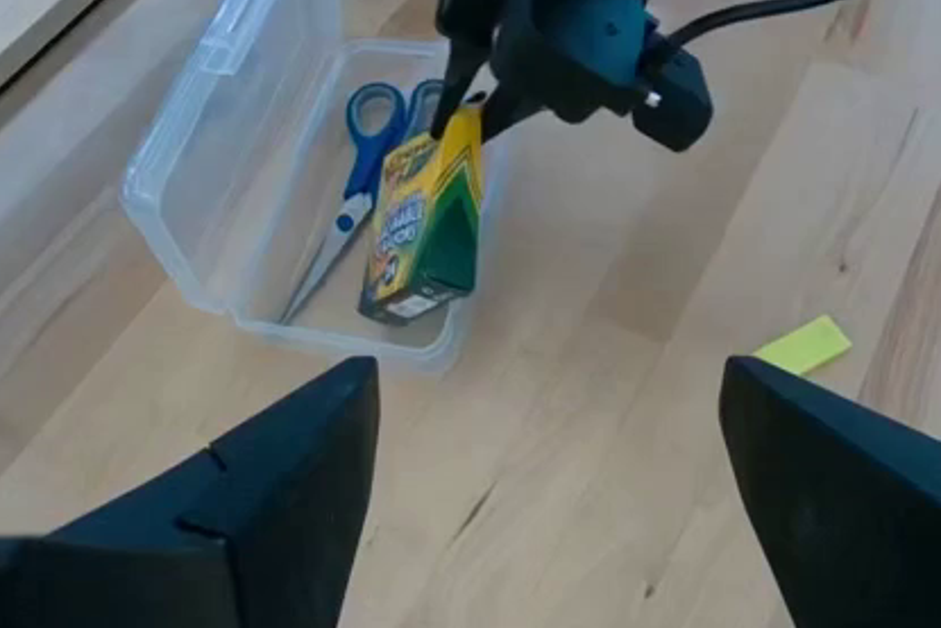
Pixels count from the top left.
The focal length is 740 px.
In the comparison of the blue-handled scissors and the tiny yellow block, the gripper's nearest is the tiny yellow block.
